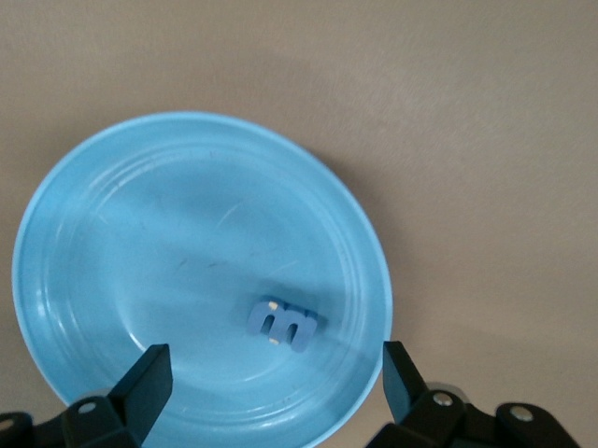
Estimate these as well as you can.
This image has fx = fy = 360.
Operator: Looking at this photo, what's the depth of the blue plate at (x=179, y=219)?
Robot: 196 mm
Operator: how far to strafe and how far to raise or lower to aim at the blue plate at (x=179, y=219)
Robot: 55 mm left / 59 mm up
